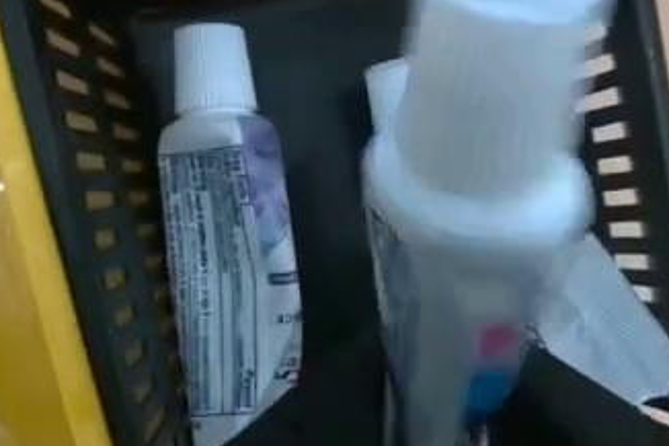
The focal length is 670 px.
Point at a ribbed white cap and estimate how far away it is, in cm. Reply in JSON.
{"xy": [212, 64], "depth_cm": 13.9}
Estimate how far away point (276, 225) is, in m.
0.14
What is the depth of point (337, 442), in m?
0.07
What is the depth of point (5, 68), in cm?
9.7
